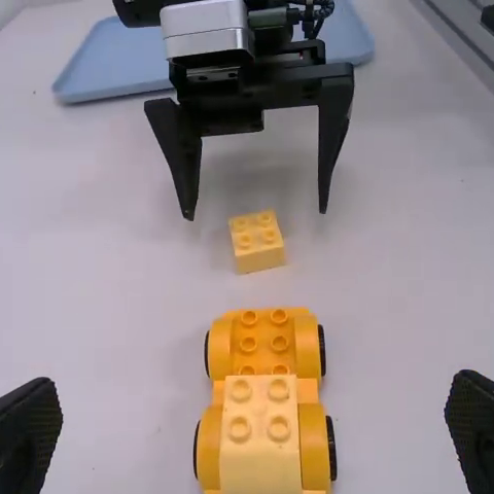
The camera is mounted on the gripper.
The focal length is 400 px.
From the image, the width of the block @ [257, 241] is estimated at 3.1 cm.
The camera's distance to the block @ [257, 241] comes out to 26.2 cm.
